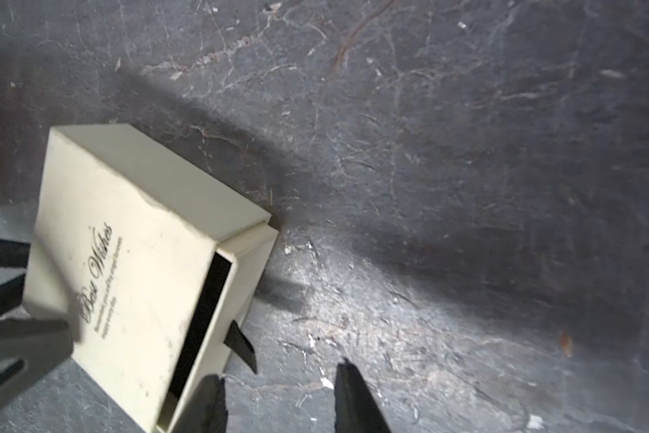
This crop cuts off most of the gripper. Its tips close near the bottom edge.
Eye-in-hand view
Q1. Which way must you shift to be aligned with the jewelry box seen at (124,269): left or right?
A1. left

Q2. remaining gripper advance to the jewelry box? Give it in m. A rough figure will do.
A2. 0.04

